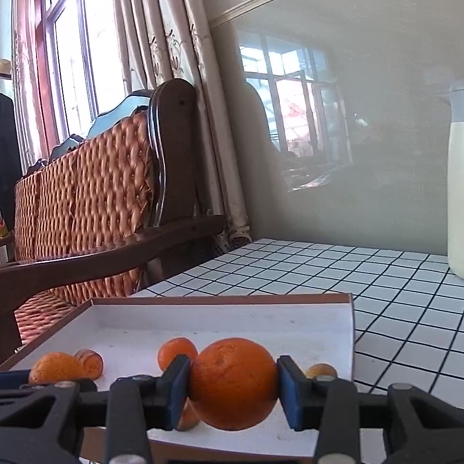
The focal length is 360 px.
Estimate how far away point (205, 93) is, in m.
0.744
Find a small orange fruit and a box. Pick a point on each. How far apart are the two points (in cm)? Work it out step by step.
Small orange fruit: at (177, 343), depth ≈ 33.0 cm
Box: at (309, 328), depth ≈ 36.4 cm
Offset in the image plane ≈ 13.2 cm
Depth offset = 36.4 - 33.0 = 3.4 cm
Total distance = √(offset in the image plane² + depth offset²) = √(13.2² + 3.4²) = 13.6 cm
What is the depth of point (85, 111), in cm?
149.6
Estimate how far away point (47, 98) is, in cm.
172.2
